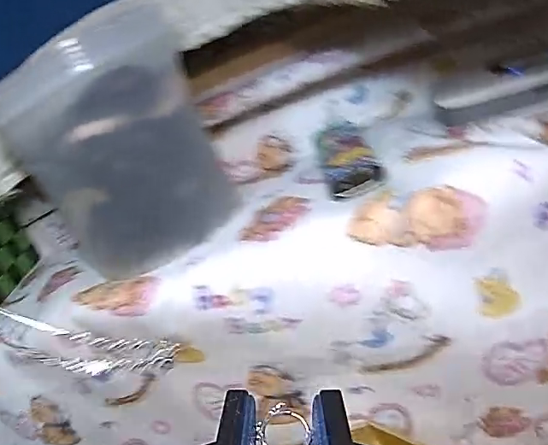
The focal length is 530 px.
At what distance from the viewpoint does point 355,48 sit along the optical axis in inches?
10.50

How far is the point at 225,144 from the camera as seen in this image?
0.292 m

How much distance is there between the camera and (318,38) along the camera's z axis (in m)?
0.285

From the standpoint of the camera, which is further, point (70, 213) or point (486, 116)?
point (70, 213)

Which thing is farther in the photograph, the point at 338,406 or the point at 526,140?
the point at 526,140

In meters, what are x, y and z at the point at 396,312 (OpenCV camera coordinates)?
(0.044, 0.032, 0.184)

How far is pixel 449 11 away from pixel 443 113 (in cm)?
8.7

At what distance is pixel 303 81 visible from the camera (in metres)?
0.276

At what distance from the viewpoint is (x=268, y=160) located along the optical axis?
0.925 ft

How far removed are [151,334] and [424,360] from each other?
113 millimetres

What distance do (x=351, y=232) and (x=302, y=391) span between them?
0.081 m

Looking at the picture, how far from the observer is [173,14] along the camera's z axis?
0.823 feet

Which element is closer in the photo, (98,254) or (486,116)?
(486,116)

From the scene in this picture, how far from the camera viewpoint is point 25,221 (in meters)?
0.336

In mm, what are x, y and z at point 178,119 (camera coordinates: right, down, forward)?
(-40, -44, 217)

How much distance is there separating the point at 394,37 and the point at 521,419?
20.0cm

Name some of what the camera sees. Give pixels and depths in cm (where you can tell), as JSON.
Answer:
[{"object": "printed cloth", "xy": [455, 293], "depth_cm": 17.9}, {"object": "silver chain", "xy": [92, 365]}, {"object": "silver ring", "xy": [284, 434]}]

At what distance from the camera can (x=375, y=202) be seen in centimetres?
18.3
